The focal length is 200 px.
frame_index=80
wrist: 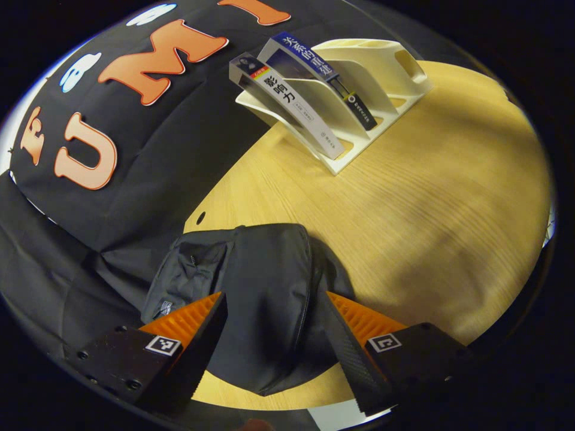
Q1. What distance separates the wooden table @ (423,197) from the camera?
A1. 18.2 cm.

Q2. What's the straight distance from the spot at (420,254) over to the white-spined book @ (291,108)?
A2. 26.2 cm.

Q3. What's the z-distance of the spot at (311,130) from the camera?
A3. 26.3 cm.

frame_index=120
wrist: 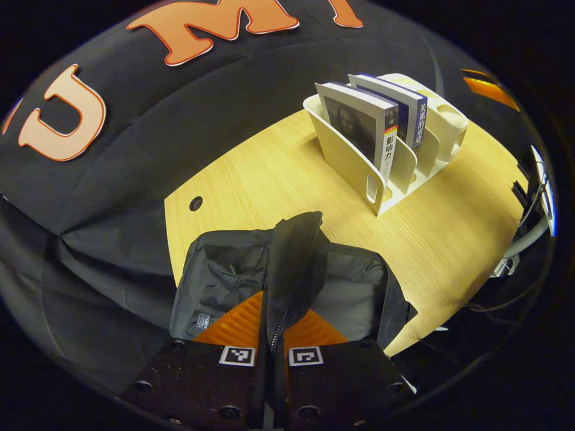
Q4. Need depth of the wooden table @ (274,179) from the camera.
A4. 52.4 cm.

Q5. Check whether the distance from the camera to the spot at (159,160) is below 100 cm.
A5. Yes.

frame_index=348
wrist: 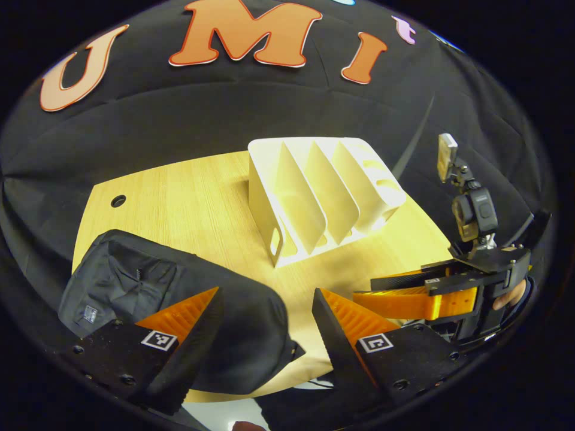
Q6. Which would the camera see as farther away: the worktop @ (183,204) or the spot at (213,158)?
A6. The spot at (213,158).

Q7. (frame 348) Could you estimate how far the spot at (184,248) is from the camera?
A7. 39.1 cm.

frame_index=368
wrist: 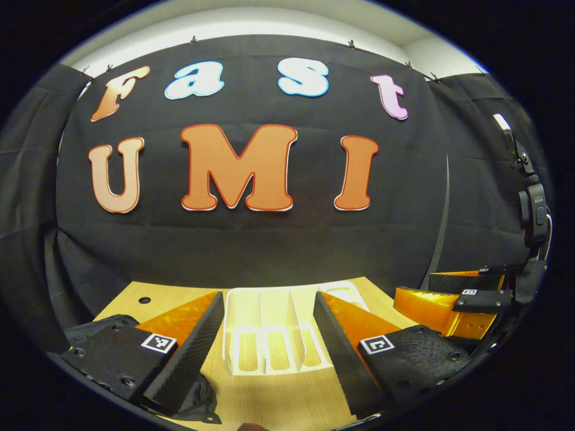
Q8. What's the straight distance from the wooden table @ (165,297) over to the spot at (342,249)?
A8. 78.1 cm.

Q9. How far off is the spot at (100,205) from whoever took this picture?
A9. 50.9 cm.

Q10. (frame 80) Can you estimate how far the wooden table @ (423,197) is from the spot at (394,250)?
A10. 8.0 cm.

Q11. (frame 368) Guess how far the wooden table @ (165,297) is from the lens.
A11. 61.5 cm.

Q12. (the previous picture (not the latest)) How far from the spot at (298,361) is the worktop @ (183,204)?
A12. 52.6 cm.

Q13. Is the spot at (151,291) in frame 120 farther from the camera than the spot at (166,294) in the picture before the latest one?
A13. Yes.

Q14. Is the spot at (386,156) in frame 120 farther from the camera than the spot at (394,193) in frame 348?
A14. No.

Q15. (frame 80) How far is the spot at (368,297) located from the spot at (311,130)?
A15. 26.1 cm.

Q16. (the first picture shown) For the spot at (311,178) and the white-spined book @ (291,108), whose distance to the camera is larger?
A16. The spot at (311,178).

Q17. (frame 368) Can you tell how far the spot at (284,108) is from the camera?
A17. 57.1 cm.

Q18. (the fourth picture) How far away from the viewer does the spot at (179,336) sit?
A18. 6.9 cm.

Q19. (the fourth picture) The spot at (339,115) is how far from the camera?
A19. 60.7 cm.

